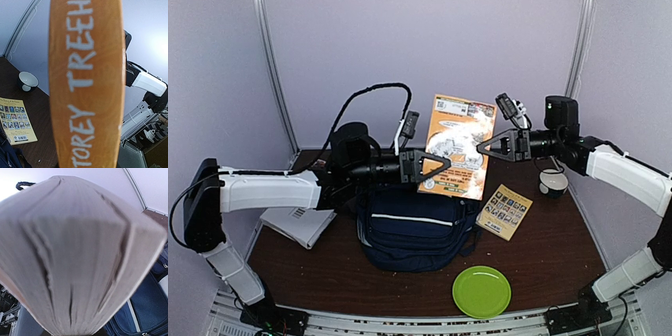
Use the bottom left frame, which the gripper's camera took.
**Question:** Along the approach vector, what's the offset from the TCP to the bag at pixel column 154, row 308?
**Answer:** 10 cm

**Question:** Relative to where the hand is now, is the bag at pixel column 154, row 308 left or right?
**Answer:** right

